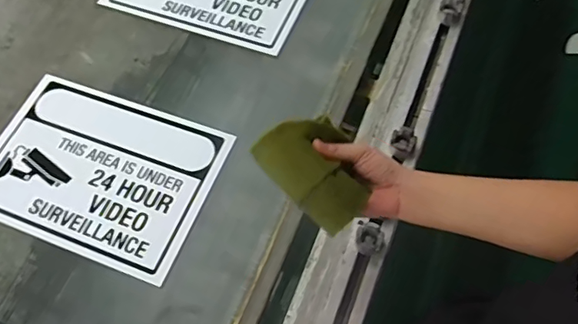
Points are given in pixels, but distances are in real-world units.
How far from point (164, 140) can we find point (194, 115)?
2.54 inches

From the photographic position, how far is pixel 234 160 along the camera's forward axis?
0.772 meters

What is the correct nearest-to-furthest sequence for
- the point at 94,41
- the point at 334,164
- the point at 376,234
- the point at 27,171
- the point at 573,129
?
the point at 334,164 < the point at 376,234 < the point at 27,171 < the point at 94,41 < the point at 573,129

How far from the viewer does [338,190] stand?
18.59 inches

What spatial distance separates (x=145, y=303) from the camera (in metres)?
0.686

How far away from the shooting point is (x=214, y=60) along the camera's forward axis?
2.880 feet

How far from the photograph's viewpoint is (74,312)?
2.243 feet

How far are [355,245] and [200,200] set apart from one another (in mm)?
235

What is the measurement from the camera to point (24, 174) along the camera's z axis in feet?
2.584

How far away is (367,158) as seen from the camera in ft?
1.662

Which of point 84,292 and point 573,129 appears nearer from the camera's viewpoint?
point 84,292

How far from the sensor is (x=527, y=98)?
1940 millimetres

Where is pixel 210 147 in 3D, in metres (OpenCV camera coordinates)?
(-0.120, -0.022, 0.789)

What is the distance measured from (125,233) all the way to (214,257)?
0.140m

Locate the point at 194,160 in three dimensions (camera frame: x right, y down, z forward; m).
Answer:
(-0.144, -0.002, 0.780)

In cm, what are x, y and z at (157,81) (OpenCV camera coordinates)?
(-22.2, -13.7, 86.8)

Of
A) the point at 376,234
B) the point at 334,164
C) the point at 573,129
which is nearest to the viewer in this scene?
the point at 334,164

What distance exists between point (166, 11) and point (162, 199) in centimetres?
37.4

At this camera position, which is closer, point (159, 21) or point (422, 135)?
point (422, 135)

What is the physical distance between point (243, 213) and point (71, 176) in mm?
276

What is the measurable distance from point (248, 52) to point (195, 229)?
1.107ft

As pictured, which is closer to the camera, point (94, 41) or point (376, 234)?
point (376, 234)

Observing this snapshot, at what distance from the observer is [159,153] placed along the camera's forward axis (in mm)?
792
